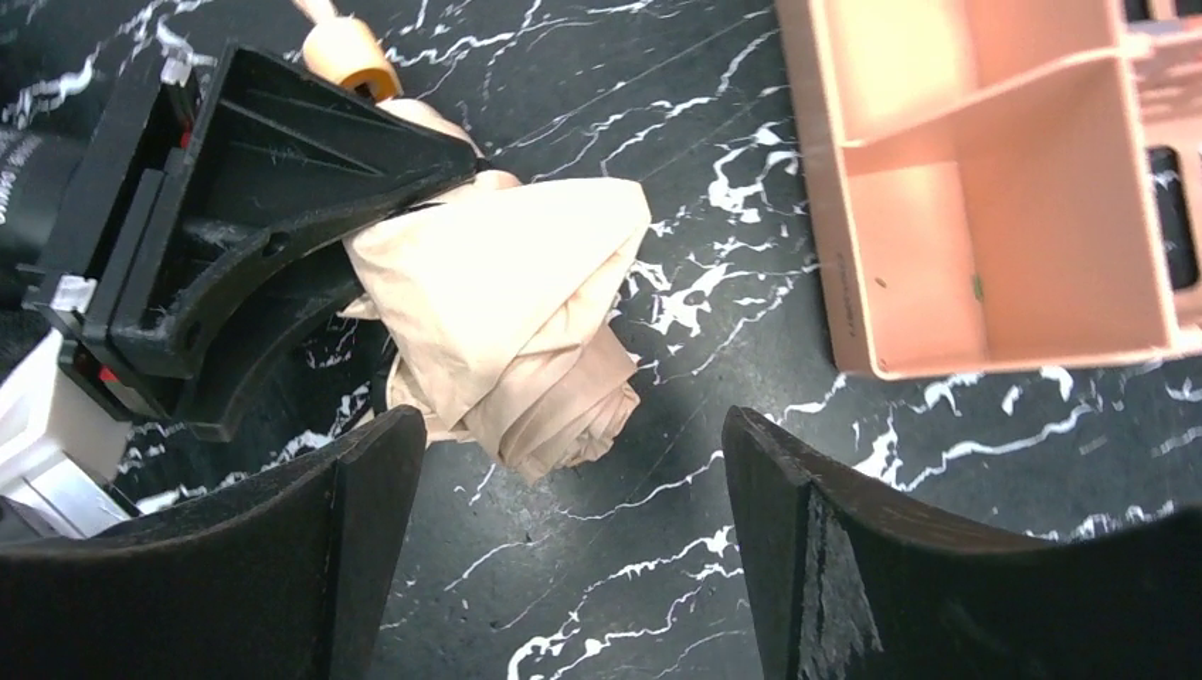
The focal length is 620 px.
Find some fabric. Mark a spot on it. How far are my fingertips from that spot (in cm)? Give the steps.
Where the fingertips would meet: at (569, 419), depth ≈ 14.9 cm
Fabric: at (489, 269), depth ≈ 18.8 cm
Ahead = object depth - fingertip depth = 18.8 - 14.9 = 3.9 cm
Right of the fingertips ≈ -2.6 cm
Down from the fingertips ≈ -4.1 cm
Distance = √(ahead² + right² + down²) = √(3.9² + (-2.6)² + (-4.1)²) = 6.2 cm
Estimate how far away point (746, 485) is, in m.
0.125
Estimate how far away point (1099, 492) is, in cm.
24.4
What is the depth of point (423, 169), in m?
0.205
